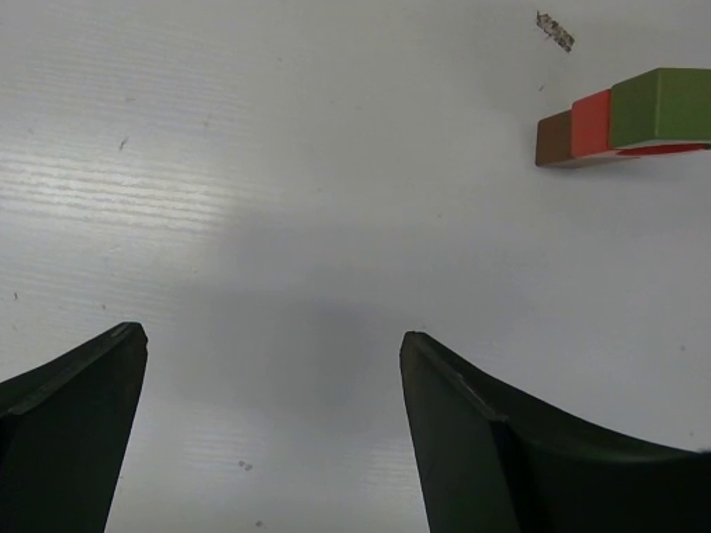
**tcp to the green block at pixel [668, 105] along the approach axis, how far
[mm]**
About 122 mm, forward only.

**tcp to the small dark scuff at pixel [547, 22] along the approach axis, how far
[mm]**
About 262 mm, forward only.

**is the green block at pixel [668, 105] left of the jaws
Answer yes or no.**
No.

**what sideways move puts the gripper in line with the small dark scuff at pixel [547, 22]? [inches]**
For the small dark scuff at pixel [547, 22]: 6.5 in right.

